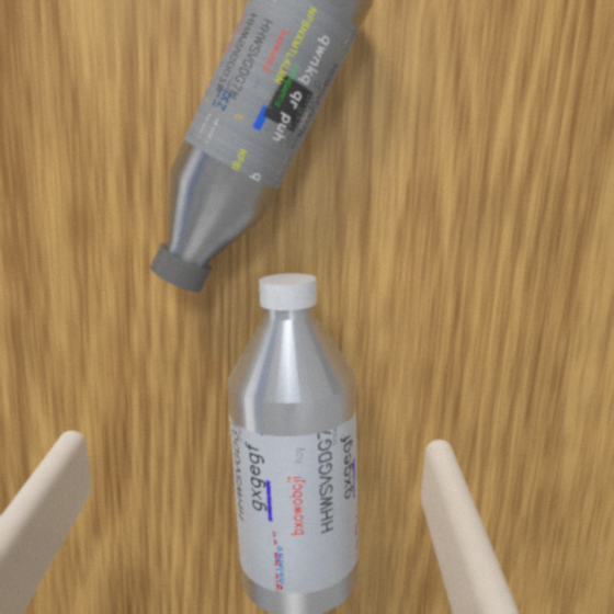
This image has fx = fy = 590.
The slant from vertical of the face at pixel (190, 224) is 65°.
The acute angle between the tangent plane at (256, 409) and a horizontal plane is 32°.
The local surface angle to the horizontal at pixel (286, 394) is 32°.
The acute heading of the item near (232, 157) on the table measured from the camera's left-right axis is 62°.
